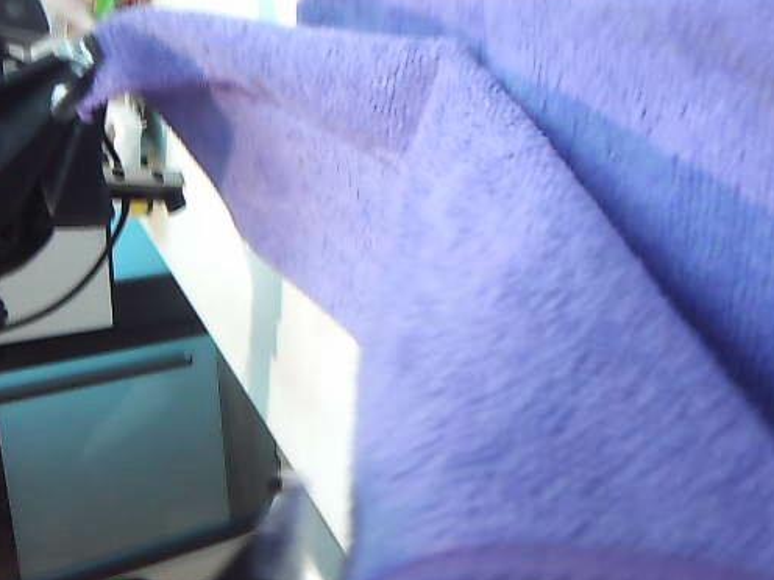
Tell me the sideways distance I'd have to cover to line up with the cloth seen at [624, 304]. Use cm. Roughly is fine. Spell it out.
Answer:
Right four centimetres
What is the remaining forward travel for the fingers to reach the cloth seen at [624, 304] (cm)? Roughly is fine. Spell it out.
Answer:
Four centimetres
